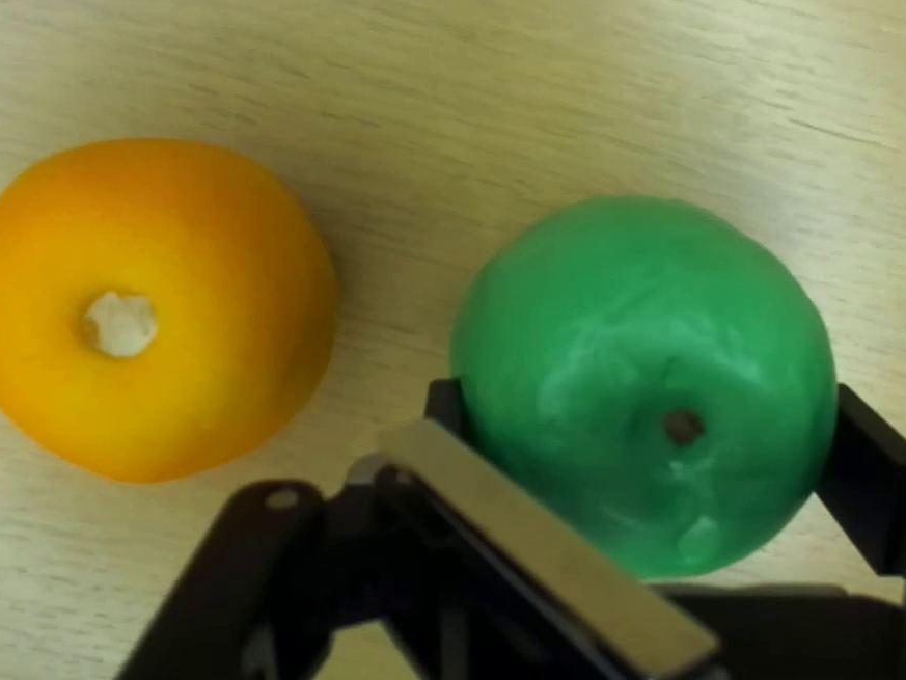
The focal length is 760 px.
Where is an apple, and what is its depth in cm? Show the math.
Pixel: (644, 348)
Edges: (501, 251), (806, 500)
Size in the image = √((806 - 501)² + (500 - 251)²) = 394 px
Real size ≈ 7.1 cm
Distance = focal length · real size / size in the image = 760 · 7.1 / 394 = 13.7 cm
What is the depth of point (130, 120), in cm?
20.0
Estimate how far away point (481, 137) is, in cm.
20.1
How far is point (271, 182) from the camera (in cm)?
17.6
